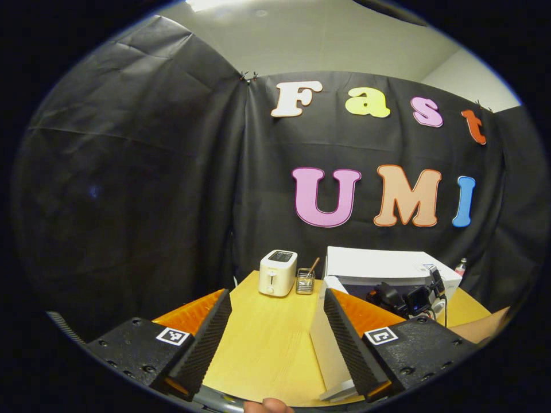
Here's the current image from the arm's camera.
camera-to-surface at (367, 254) distance ... 51.0 centimeters.
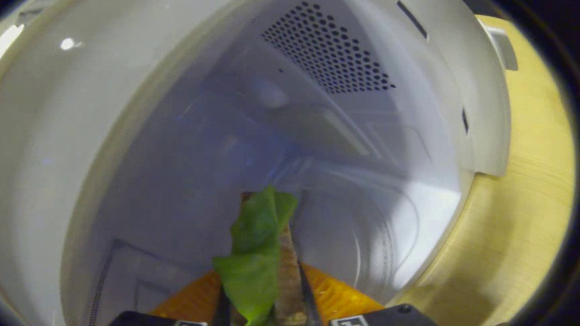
camera-to-surface at (336, 303) distance ... 7.7 centimeters.
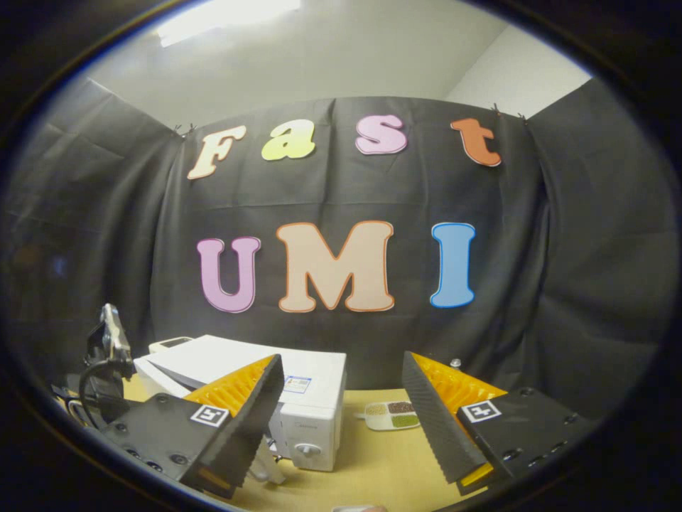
camera-to-surface at (195, 220) distance ... 77.9 centimeters.
